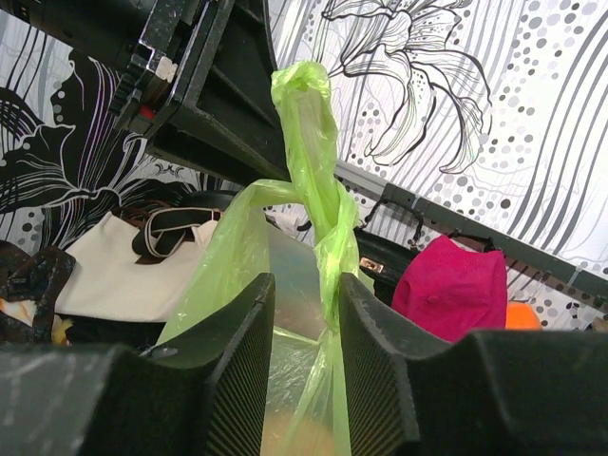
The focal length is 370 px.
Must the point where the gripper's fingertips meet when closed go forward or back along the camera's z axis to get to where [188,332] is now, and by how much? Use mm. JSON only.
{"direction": "back", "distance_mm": 62}

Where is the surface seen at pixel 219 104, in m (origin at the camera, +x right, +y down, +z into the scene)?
(-0.040, -0.060, 0.173)

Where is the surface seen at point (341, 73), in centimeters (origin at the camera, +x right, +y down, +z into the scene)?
(7.5, -33.5, 77.2)

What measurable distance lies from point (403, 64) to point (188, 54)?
641mm

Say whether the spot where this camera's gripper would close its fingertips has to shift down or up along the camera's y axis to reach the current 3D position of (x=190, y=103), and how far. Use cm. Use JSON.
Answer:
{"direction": "up", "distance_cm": 7.3}

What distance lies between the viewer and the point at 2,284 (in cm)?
54.7

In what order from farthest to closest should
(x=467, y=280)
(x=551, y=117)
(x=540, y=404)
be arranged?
1. (x=551, y=117)
2. (x=467, y=280)
3. (x=540, y=404)

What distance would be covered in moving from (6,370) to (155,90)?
0.484ft

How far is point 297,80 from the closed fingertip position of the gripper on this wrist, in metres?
0.084

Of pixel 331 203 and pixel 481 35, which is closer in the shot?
pixel 331 203

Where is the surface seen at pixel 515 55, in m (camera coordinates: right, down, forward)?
(0.342, -0.290, 0.594)

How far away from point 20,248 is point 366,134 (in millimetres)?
666

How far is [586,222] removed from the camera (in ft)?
1.815

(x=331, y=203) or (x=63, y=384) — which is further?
(x=331, y=203)

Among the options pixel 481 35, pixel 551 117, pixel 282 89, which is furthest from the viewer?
pixel 481 35

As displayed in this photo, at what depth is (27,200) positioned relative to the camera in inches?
23.84

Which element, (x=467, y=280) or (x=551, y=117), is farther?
(x=551, y=117)

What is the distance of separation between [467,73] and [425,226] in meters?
0.275

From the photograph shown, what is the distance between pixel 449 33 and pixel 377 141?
222 mm

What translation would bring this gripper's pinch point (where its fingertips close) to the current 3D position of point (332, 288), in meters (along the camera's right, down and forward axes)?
(0.011, 0.004, 0.001)

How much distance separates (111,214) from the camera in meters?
0.702

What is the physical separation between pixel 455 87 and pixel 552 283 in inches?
14.44

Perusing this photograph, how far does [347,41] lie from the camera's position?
76.2 cm

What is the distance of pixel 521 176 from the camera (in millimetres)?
598

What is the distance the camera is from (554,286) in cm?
58.0

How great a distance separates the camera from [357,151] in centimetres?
75.8

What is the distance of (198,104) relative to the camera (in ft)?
0.527
